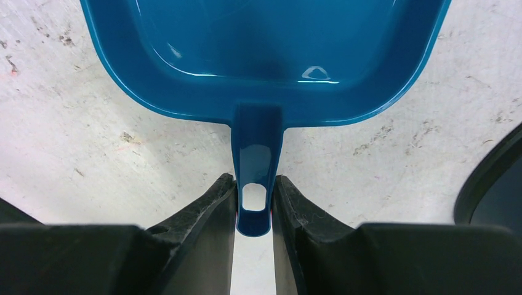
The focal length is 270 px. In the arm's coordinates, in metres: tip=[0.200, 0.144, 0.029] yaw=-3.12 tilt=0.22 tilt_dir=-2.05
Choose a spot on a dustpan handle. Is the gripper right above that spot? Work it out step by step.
Dustpan handle: at (258, 118)
Spot straight below the gripper: (253, 179)
Offset right in the picture: about 0.001 m
Offset up in the picture: about 0.051 m
Picture right, in the arm's axes = (cos(yaw), sin(yaw)) = (cos(-3.12), sin(-3.12)) = (-1.000, -0.022)
Picture up, in the arm's axes = (-sin(yaw), cos(yaw)) = (0.022, -1.000)
Move = offset right * picture right + offset up * picture up = 0.001 * (-1.000, -0.022) + 0.051 * (0.022, -1.000) = (0.000, -0.051) m
New position = tip + move = (0.200, 0.144) + (0.000, -0.051) = (0.200, 0.093) m
Length of the move = sqrt(0.000^2 + (-0.051)^2) = 0.051 m
Lined up (within 0.02 m)? 0.051 >= 0.02, so no
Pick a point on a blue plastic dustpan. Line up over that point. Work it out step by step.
Blue plastic dustpan: at (265, 67)
Spot straight below the gripper: (253, 179)
Offset right in the picture: about 0.008 m
Offset up in the picture: about 0.058 m
Picture right, in the arm's axes = (cos(yaw), sin(yaw)) = (cos(-3.12), sin(-3.12)) = (-1.000, -0.022)
Picture up, in the arm's axes = (-sin(yaw), cos(yaw)) = (0.022, -1.000)
Move = offset right * picture right + offset up * picture up = 0.008 * (-1.000, -0.022) + 0.058 * (0.022, -1.000) = (-0.007, -0.058) m
New position = tip + move = (0.200, 0.144) + (-0.007, -0.058) = (0.193, 0.086) m
Length of the move = sqrt((-0.007)^2 + (-0.058)^2) = 0.058 m
Lined up before moving (within 0.02 m)? 0.058 >= 0.02, so no
